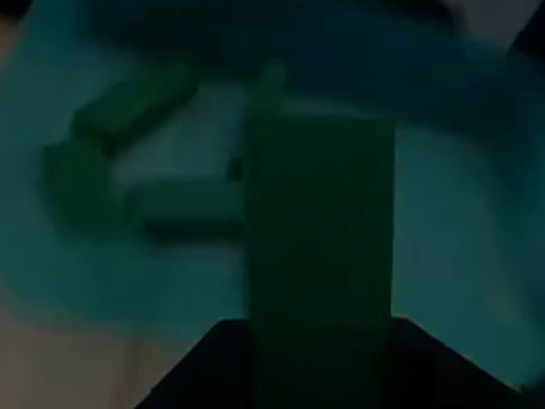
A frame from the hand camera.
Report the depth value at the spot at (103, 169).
0.272 m
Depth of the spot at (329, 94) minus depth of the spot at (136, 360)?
0.117 m
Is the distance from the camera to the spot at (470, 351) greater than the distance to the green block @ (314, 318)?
Yes
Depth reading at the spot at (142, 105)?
0.304 m
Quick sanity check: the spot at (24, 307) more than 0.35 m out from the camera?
No
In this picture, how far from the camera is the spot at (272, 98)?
0.343 m
